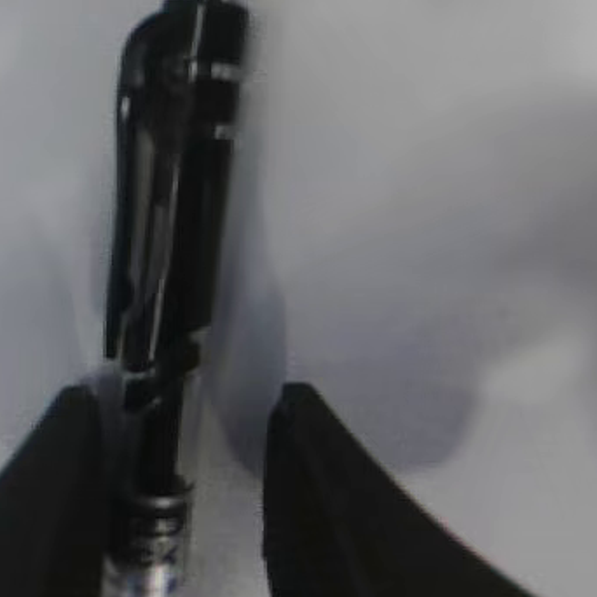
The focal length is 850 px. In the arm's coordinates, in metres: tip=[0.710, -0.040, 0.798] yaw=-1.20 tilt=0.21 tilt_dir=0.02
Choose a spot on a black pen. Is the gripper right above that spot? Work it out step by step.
Black pen: pixel (175, 266)
Spot straight below the gripper: (178, 411)
Error right in the picture ≈ -0.001 m
Error up in the picture ≈ 0.023 m
Picture right, in the arm's axes = (cos(yaw), sin(yaw)) = (cos(-1.20), sin(-1.20)) = (0.362, -0.932)
Picture up, in the arm's axes = (-sin(yaw), cos(yaw)) = (0.932, 0.362)
Move = error right * picture right + error up * picture up = -0.001 * (0.362, -0.932) + 0.023 * (0.932, 0.362) = (0.021, 0.009) m
Goal = tip + move = (0.710, -0.040) + (0.021, 0.009) = (0.731, -0.031) m
Length of the move = sqrt(0.021^2 + 0.009^2) = 0.023 m
Lined up (within 0.02 m)? 0.023 >= 0.02, so no
